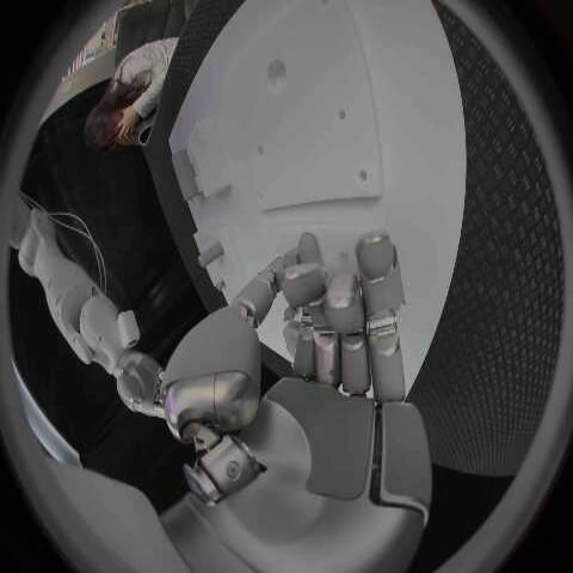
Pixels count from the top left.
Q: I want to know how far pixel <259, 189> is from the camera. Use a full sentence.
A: Seen from the camera, pixel <259, 189> lies at a depth of 13 centimetres.
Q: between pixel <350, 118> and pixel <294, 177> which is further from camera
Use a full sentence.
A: Between pixel <350, 118> and pixel <294, 177>, the more distant from the lens is pixel <294, 177>.
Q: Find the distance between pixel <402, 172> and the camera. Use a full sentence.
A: Pixel <402, 172> appears at a camera distance of 7 centimetres.
